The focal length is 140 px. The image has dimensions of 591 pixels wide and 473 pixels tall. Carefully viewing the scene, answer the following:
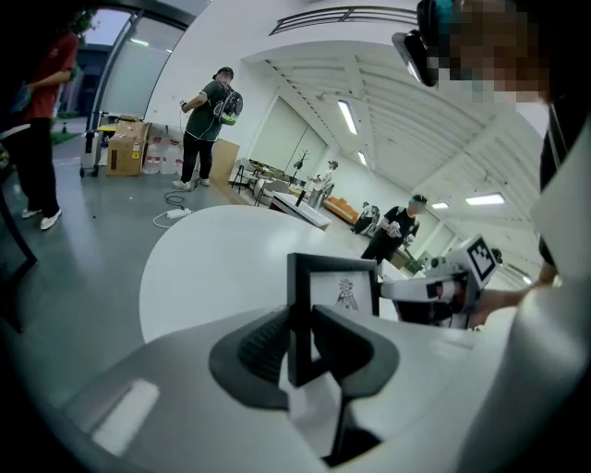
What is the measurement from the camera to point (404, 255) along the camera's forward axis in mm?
2756

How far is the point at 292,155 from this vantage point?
444.3 cm

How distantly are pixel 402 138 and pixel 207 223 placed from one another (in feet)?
12.870

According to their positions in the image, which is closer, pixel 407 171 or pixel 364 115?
pixel 364 115

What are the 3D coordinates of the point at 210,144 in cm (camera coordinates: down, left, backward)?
(-127.8, 126.2, -154.0)

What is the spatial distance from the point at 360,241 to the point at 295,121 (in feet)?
14.773

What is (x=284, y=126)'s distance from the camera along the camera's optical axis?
343.0cm

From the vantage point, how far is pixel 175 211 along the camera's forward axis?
1.083m

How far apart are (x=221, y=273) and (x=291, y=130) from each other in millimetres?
4839

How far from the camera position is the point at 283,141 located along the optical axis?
12.393ft

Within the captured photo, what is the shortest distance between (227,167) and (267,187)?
1428mm

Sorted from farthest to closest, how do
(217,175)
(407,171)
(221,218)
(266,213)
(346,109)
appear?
(407,171), (217,175), (346,109), (266,213), (221,218)

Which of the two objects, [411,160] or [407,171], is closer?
[411,160]

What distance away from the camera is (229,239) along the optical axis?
0.763 ft

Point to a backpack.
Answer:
[233, 108]

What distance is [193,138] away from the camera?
125.3 cm

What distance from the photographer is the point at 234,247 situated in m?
0.226

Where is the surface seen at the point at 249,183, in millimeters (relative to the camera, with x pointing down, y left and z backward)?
(-1463, 1407, -3621)
